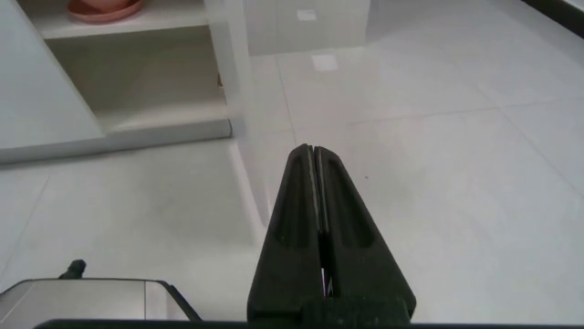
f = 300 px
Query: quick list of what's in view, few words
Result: Gripper, open cabinet, reddish dishware, tiles, white object
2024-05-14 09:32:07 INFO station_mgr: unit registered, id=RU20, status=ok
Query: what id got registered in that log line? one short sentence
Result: The registered id is RU20.
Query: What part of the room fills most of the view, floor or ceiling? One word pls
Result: Floor
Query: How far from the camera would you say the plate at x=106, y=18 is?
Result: about 65.6 centimetres
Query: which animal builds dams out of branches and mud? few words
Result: The beaver
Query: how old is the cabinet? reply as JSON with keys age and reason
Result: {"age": null, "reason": "can't tell the cabinet's age from a photo"}
